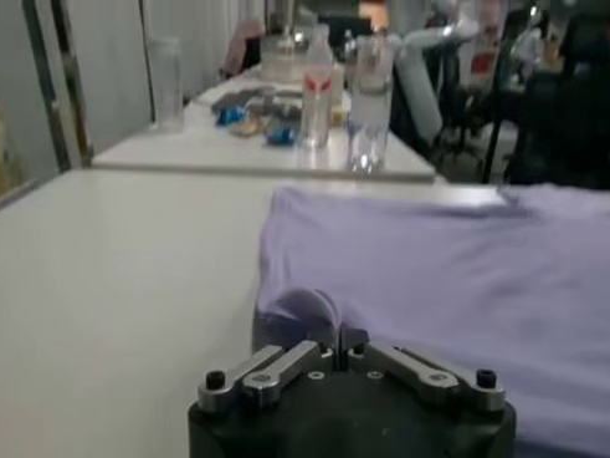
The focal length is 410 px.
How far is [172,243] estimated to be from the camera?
1.409ft

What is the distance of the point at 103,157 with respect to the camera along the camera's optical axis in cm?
70.4

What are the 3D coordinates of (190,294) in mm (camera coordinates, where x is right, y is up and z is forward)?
(-97, -55, 349)

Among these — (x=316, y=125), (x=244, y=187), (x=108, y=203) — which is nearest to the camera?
(x=108, y=203)

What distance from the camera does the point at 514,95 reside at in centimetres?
263.4

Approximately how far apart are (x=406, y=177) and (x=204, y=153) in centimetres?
37.1

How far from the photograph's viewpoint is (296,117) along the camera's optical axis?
108.1 cm

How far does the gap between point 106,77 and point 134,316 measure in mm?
2522

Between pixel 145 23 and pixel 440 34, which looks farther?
pixel 145 23

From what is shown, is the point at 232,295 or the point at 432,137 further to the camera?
the point at 432,137

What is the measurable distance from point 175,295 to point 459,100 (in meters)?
3.885

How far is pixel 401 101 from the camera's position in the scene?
2271 mm

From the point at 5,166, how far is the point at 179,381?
61.0 cm

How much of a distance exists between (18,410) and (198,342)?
10.9 cm

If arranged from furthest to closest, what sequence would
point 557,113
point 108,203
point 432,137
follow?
point 432,137, point 557,113, point 108,203

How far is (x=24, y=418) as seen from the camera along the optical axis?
229 millimetres

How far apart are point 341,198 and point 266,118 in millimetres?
608

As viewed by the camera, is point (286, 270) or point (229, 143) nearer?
point (286, 270)

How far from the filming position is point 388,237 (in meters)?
0.457

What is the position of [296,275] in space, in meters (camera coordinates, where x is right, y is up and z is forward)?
(-0.008, -0.042, 0.367)

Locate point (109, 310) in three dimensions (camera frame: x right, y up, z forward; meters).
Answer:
(-0.153, -0.064, 0.323)

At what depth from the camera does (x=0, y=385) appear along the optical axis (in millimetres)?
250

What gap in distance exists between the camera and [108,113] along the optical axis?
8.005 ft
